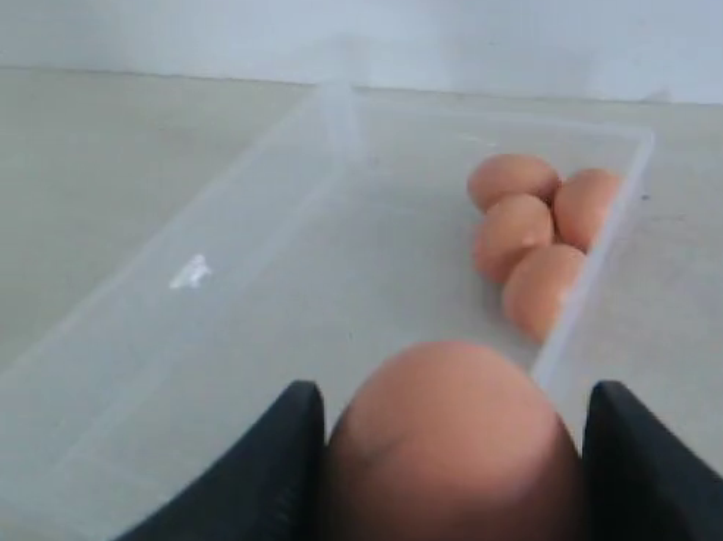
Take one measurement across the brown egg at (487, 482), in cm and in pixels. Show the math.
Actual size ≈ 3.8 cm
Edges: (321, 482), (584, 482)
Apparent size = 584 - 321 = 263 px
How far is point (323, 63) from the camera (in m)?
0.643
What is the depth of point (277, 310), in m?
0.453
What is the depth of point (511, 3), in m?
0.540
